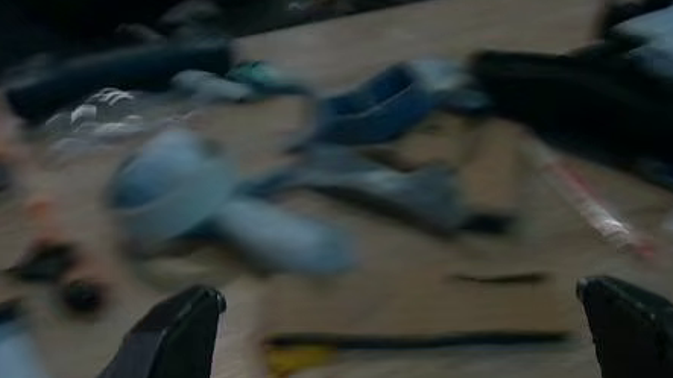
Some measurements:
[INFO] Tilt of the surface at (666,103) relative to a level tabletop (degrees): 9
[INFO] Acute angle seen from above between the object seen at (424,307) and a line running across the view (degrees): 1
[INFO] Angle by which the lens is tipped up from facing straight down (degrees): 55
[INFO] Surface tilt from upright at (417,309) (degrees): 85
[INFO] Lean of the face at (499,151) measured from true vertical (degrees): 88
